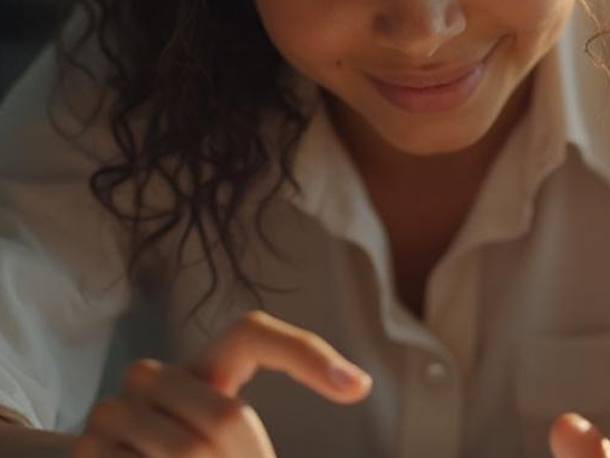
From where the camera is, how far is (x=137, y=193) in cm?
115

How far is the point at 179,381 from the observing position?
29.7 inches

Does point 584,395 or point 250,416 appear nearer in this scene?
point 250,416

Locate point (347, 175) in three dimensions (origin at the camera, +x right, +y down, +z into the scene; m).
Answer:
(0.03, -0.04, 1.22)

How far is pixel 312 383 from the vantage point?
2.34ft

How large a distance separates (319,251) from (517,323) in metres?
0.15

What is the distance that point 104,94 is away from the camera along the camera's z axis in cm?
118

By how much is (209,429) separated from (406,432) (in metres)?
0.51

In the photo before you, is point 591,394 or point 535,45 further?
point 591,394

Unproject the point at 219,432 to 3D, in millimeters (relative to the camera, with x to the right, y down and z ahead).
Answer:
(-36, 85, 740)

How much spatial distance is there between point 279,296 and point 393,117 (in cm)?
25

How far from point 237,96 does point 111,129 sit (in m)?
0.09

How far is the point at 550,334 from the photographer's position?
1282mm

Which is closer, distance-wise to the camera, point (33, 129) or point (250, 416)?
point (250, 416)

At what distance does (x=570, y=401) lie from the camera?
4.20 feet

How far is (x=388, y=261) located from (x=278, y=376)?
141mm

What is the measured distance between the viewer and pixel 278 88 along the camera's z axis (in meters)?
1.21

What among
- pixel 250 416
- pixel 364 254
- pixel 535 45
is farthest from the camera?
pixel 364 254

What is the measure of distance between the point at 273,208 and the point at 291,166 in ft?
0.25

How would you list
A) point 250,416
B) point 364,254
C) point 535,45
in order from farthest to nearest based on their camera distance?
1. point 364,254
2. point 535,45
3. point 250,416

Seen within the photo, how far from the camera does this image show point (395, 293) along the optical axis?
1273 millimetres

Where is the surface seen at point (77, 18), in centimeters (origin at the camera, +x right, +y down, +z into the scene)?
(-16, -15, 125)

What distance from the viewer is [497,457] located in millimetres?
1289
